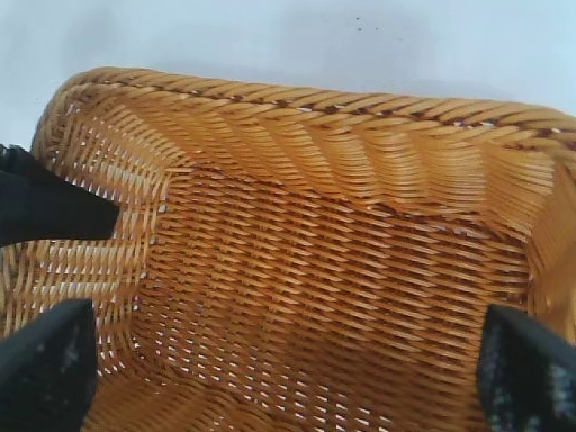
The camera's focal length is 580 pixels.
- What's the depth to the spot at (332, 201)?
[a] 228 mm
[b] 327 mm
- [b]
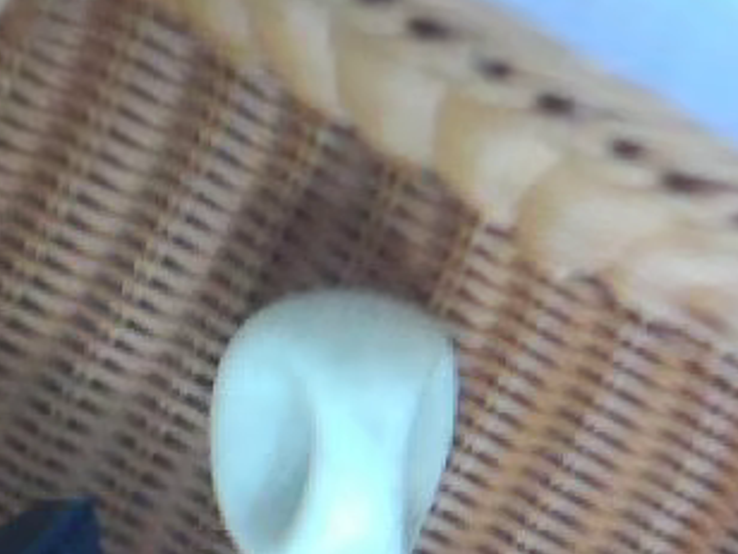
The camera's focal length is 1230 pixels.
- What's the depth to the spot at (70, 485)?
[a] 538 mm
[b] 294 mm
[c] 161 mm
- [b]
